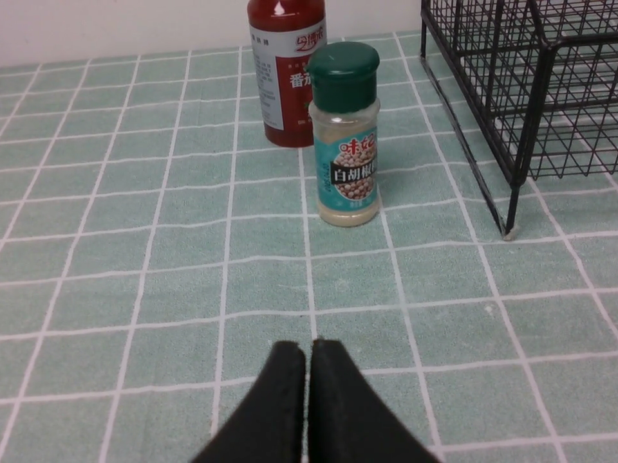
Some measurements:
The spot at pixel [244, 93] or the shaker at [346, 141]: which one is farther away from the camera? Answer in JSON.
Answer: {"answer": "spot at pixel [244, 93]"}
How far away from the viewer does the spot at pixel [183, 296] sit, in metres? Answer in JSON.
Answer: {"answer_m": 0.319}
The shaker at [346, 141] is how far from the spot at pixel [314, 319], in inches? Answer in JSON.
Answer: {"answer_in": 3.8}
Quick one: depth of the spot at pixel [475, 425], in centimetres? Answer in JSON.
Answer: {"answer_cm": 25.3}
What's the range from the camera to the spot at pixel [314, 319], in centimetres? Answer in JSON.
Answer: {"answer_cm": 30.2}
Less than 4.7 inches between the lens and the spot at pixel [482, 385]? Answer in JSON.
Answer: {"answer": false}
